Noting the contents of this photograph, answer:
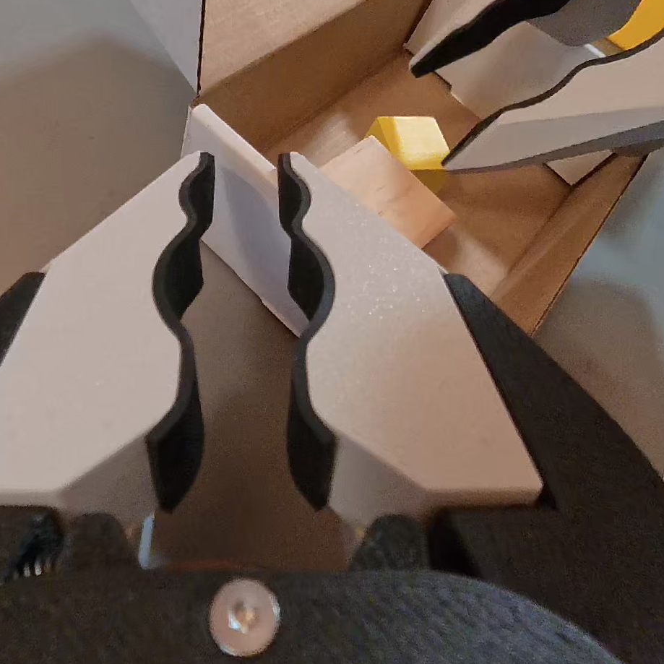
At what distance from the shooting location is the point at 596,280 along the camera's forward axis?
0.255 m

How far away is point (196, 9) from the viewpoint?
12.6cm

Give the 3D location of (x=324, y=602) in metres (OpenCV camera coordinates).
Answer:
(-0.001, 0.023, 0.057)

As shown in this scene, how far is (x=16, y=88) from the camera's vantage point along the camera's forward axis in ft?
0.612

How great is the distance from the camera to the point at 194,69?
14.5cm

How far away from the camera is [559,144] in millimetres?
175

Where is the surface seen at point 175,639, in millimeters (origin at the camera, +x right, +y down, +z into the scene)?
(-14, 25, 53)

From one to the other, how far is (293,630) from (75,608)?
0.062ft

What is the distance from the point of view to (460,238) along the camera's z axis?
234mm

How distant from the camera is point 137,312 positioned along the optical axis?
86mm

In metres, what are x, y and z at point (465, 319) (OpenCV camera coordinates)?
(0.019, -0.003, 0.092)

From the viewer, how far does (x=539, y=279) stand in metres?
0.195

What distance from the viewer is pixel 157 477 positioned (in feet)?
0.237
